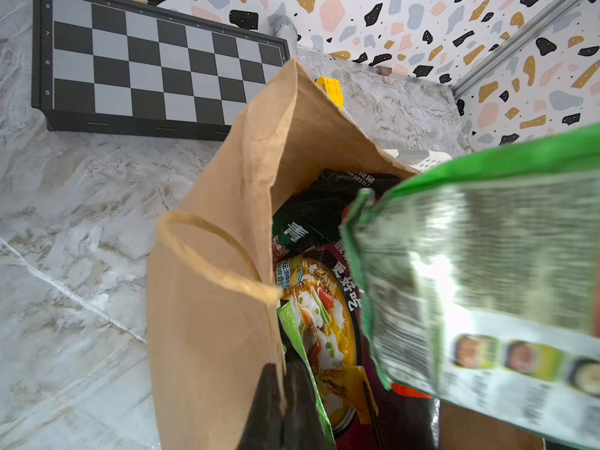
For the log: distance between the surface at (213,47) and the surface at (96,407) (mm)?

Straight line: 473 mm.

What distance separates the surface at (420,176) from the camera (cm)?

Maybe 8.6 cm.

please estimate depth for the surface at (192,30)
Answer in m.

The camera is 0.385 m from the surface at (192,30).

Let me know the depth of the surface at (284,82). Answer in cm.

Approximately 11.5 cm.

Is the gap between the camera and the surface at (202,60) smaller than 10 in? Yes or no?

no

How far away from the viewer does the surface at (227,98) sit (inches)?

About 15.0 in from the camera.

